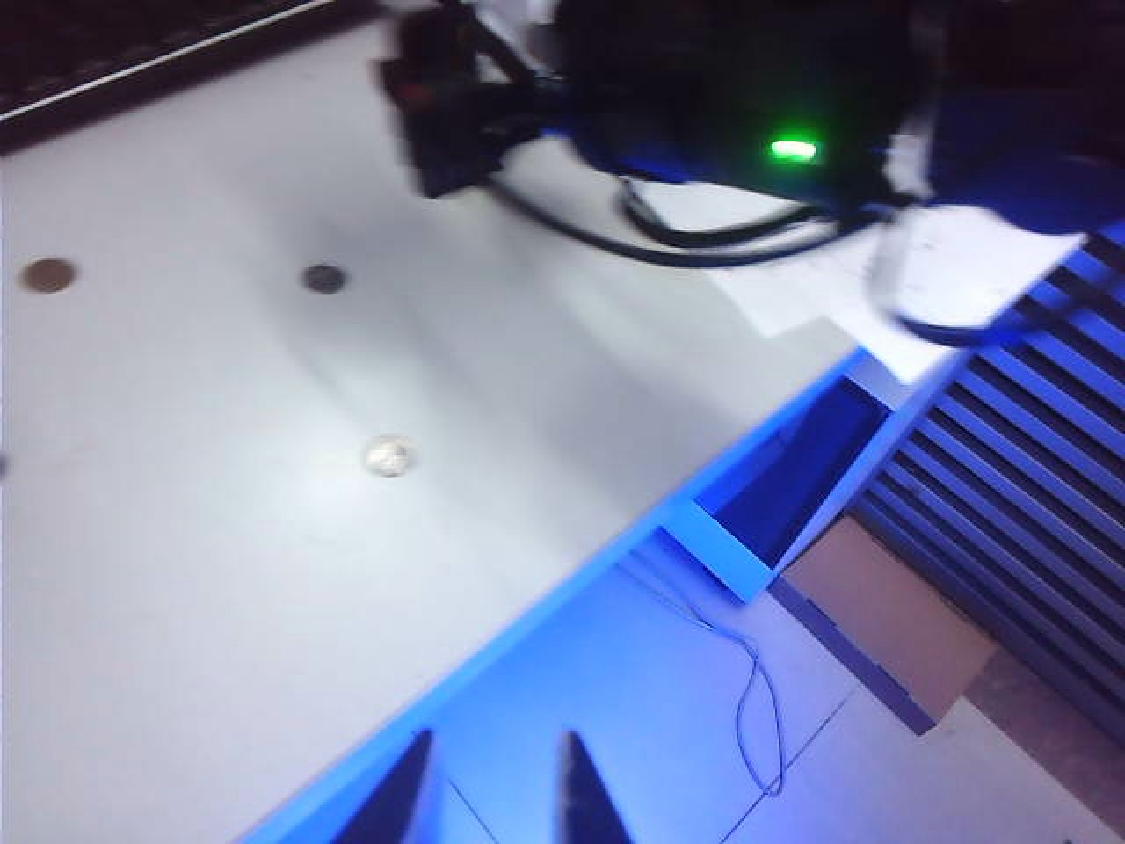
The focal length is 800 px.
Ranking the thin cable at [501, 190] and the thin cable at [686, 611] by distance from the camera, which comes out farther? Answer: the thin cable at [686, 611]
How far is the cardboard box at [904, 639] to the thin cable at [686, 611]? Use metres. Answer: About 0.304 meters apart.
